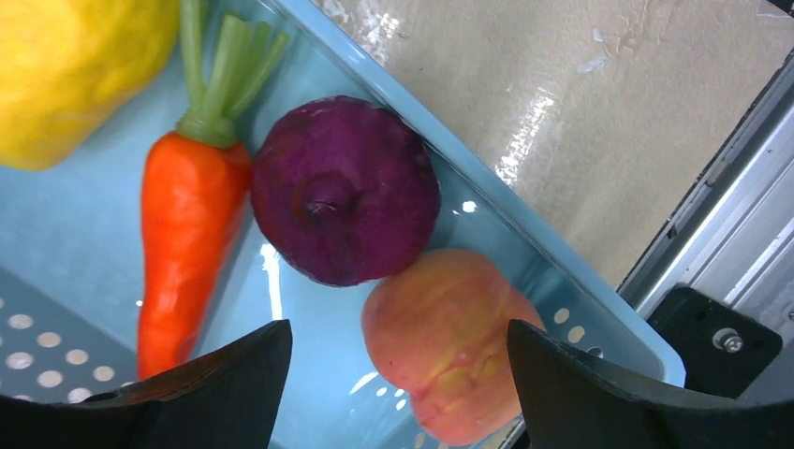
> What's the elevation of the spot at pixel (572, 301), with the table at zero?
2.0 centimetres.
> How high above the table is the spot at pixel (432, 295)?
5.5 centimetres.
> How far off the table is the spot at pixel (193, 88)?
3.7 centimetres.
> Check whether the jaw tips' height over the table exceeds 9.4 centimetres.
No.
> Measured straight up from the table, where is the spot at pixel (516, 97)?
0.0 centimetres.
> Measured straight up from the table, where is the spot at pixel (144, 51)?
4.2 centimetres.
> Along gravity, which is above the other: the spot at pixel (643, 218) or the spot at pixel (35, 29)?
The spot at pixel (35, 29).
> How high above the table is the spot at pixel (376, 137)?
4.8 centimetres.
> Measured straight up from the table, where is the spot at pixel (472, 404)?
7.3 centimetres.
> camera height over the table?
19.7 centimetres.
